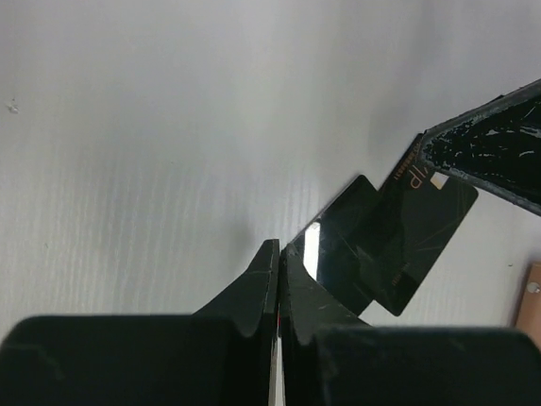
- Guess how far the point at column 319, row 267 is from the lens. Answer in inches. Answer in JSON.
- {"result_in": 7.1}
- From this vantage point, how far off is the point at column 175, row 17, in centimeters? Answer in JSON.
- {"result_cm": 15.7}
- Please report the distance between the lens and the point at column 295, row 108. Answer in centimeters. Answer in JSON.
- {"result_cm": 17.4}
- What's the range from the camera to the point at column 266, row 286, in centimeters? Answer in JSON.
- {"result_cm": 9.7}
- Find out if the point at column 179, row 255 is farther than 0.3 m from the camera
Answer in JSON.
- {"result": false}
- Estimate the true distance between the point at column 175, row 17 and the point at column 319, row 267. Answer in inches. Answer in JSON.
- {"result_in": 5.1}
